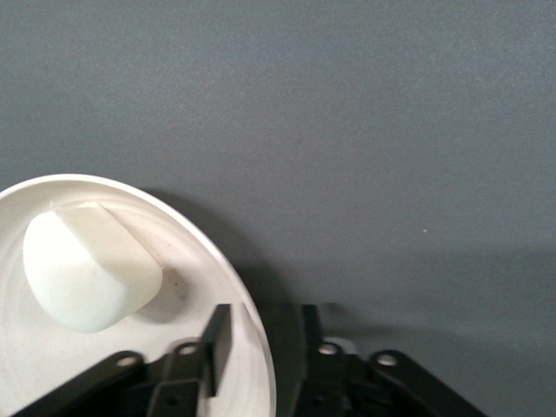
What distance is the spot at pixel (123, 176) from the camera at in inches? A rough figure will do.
Approximately 7 inches.
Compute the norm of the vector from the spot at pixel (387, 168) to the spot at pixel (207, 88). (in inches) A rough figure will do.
Approximately 4 inches.
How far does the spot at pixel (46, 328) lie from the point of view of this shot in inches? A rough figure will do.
Approximately 8 inches.
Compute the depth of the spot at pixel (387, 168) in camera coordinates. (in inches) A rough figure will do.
Approximately 6 inches.
